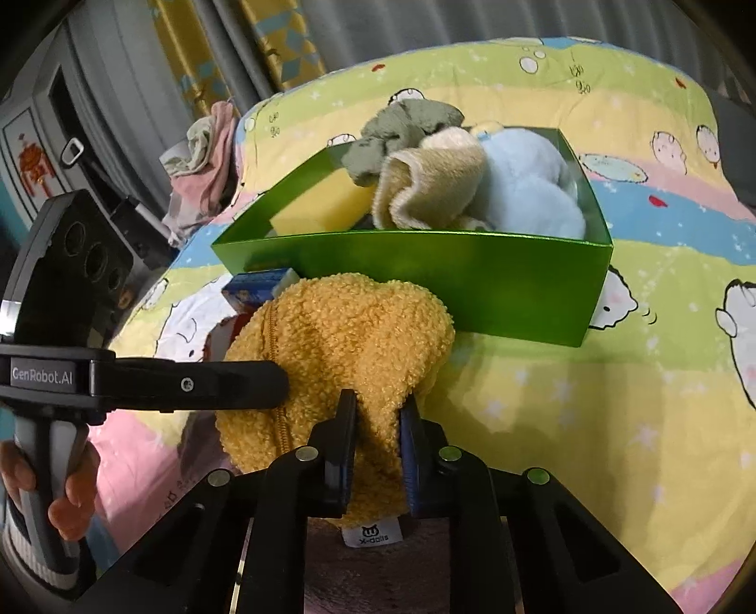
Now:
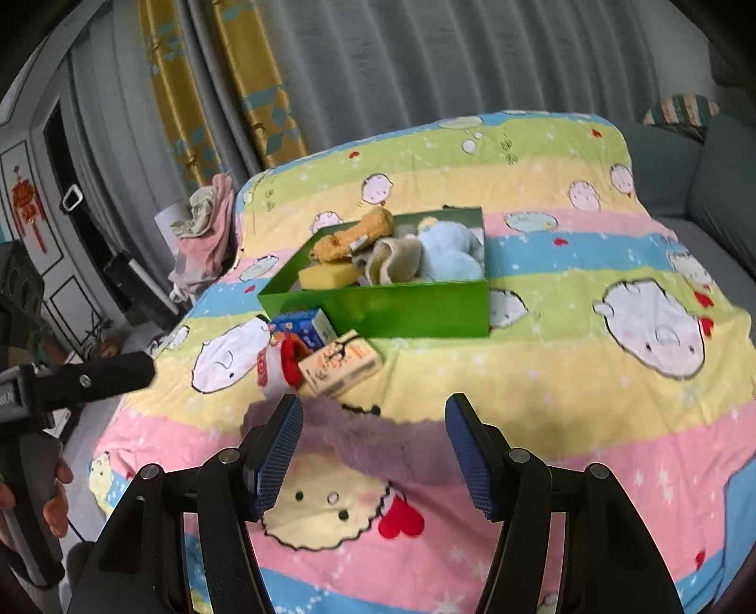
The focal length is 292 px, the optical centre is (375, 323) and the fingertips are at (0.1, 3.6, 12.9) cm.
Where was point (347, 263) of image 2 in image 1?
[348, 192]
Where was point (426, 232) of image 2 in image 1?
[486, 141]
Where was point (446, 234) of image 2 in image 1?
[522, 146]
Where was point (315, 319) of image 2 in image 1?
[279, 285]
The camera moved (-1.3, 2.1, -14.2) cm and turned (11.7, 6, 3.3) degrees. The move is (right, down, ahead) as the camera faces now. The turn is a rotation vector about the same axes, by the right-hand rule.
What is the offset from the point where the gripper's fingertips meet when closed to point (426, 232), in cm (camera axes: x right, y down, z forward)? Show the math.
In image 1: (486, 141)
Lens distortion: too large to triangulate
Depth ≈ 30.4 cm
Right of the camera ≈ 5.6 cm
Down from the camera ≈ -9.9 cm
From the fingertips = (right, down, depth) - fingertips = (5.6, -9.9, 30.4) - (0.1, 3.6, 12.9) = (5.5, -13.5, 17.5) cm
Between the fingers? no
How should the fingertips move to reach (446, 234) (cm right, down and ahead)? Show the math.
In image 1: (522, 146)
Lens distortion: too large to triangulate
Depth ≈ 29.2 cm
Right of the camera ≈ 7.5 cm
Down from the camera ≈ -9.5 cm
From the fingertips = (right, down, depth) - fingertips = (7.5, -9.5, 29.2) - (0.1, 3.6, 12.9) = (7.4, -13.1, 16.3) cm
Between the fingers? no
